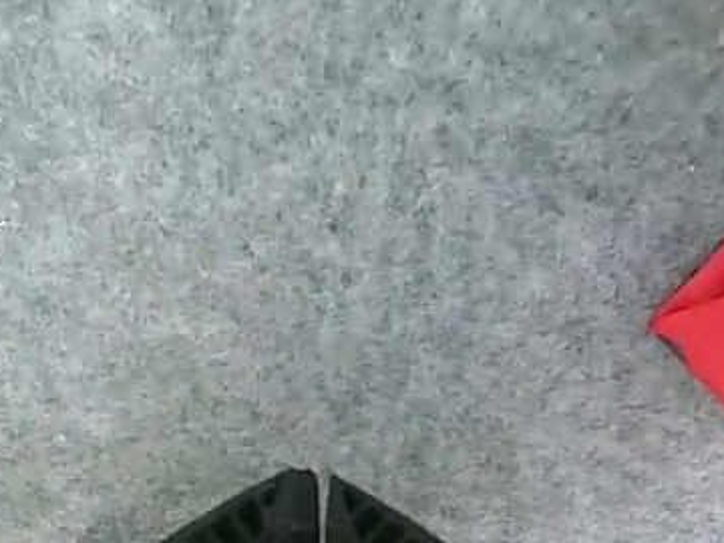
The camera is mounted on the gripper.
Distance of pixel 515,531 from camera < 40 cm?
yes
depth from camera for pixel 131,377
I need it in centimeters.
around 21.8 cm
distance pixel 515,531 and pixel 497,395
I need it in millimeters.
around 41 mm
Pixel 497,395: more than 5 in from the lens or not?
yes
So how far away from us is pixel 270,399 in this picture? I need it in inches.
around 8.6 in
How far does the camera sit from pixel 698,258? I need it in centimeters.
around 19.8 cm
